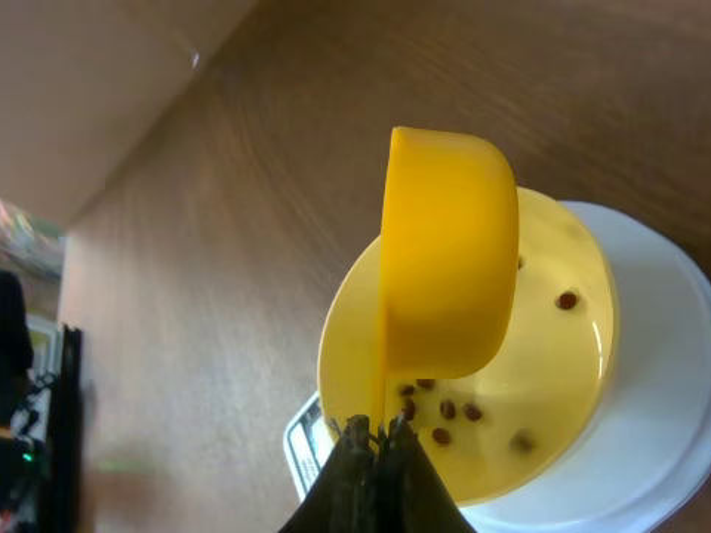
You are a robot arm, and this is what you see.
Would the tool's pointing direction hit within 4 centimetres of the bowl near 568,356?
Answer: No
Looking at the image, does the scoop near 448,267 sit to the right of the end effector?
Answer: Yes
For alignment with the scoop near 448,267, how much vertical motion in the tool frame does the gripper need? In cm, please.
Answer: Up: 3.0 centimetres
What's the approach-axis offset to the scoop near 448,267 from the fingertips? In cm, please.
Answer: 1.8 centimetres
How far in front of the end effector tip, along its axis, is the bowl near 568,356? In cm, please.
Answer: 8.0 centimetres
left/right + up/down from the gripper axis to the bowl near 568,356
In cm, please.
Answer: Right: 6.9 centimetres and down: 3.6 centimetres
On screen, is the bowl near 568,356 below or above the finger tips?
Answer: Above
